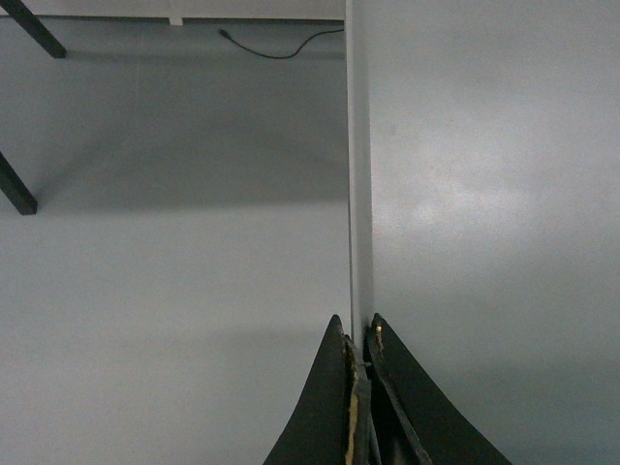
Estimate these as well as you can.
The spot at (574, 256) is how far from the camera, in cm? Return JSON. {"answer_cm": 11.4}
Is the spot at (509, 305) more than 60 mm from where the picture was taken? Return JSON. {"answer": true}
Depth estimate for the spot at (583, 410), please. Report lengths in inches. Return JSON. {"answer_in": 4.0}
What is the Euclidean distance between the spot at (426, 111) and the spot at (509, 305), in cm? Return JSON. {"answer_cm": 6.2}
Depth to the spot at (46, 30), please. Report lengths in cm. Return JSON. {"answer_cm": 116.4}
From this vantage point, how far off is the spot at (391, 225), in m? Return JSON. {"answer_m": 0.112}
